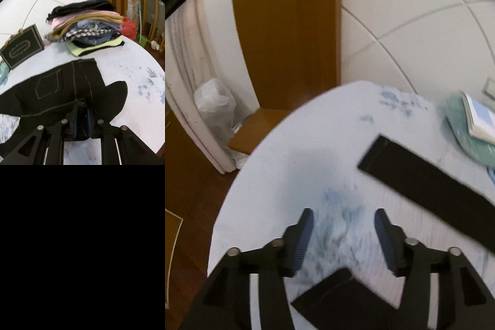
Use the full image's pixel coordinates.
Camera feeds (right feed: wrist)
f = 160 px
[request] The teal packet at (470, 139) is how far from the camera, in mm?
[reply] 247 millimeters
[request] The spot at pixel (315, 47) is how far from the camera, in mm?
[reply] 426 millimeters
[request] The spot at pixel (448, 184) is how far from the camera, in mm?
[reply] 245 millimeters
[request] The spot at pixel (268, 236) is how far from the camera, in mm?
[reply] 216 millimeters
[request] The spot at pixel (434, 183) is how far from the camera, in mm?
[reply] 250 millimeters
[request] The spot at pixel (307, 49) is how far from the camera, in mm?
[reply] 435 millimeters
